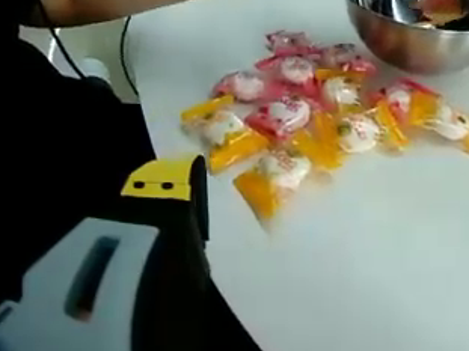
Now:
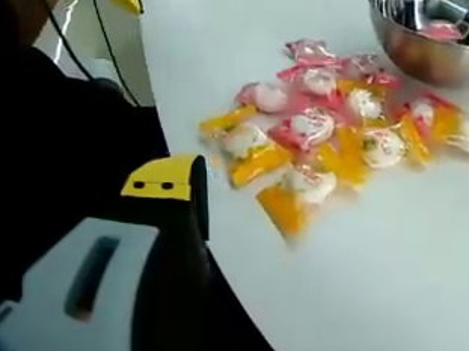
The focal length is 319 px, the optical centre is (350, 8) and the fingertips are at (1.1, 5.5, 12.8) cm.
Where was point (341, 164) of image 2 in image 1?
[316, 149]
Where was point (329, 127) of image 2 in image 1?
[305, 113]
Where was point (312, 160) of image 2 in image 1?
[288, 145]
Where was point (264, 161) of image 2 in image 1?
[241, 148]
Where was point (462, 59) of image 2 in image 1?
[438, 45]
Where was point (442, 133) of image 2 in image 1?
[418, 118]
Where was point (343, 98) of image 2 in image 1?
[319, 86]
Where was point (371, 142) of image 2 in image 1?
[346, 127]
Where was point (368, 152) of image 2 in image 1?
[343, 137]
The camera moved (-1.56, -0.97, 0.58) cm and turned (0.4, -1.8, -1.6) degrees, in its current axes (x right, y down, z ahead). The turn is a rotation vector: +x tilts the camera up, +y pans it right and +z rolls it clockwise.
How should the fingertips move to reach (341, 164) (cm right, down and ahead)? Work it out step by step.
Match in image 1: (316, 149)
Lens distortion: too large to triangulate
Estimated depth ≈ 22.5 cm
Right of the camera ≈ -0.7 cm
Down from the camera ≈ 12.1 cm
From the fingertips = (right, down, depth) - fingertips = (-0.7, 12.1, 22.5) - (1.1, 5.5, 12.8) = (-1.8, 6.6, 9.7) cm
Between the fingers? no
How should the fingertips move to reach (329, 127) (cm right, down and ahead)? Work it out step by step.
Match in image 1: (305, 113)
Lens distortion: too large to triangulate
Estimated depth ≈ 25.5 cm
Right of the camera ≈ -1.8 cm
Down from the camera ≈ 10.0 cm
From the fingertips = (right, down, depth) - fingertips = (-1.8, 10.0, 25.5) - (1.1, 5.5, 12.8) = (-2.9, 4.5, 12.7) cm
Between the fingers? no
